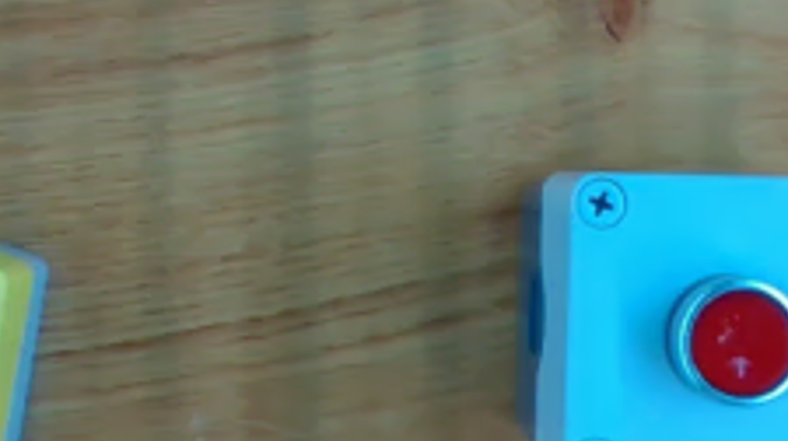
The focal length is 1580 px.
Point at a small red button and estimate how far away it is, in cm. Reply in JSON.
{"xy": [747, 337], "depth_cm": 35.4}
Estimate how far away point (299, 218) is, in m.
0.449
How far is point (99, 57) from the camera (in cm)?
44.8
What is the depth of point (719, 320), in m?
0.354
